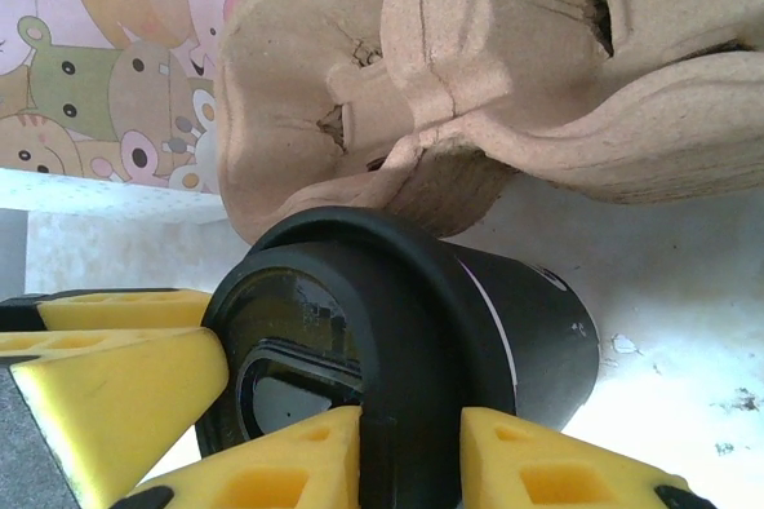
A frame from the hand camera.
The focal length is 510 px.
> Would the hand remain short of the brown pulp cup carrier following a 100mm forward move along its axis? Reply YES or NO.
NO
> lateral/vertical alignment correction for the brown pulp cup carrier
2mm left, 56mm up
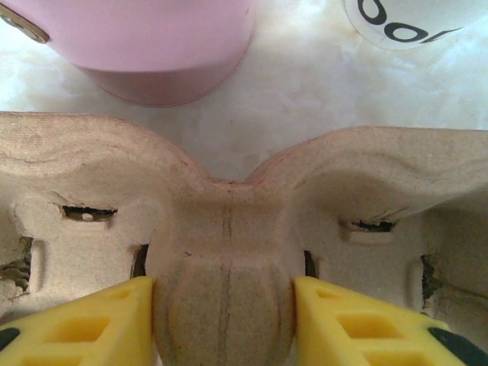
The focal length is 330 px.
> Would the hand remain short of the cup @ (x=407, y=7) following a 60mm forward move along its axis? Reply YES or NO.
YES
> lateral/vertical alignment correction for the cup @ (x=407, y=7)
81mm right, 75mm up
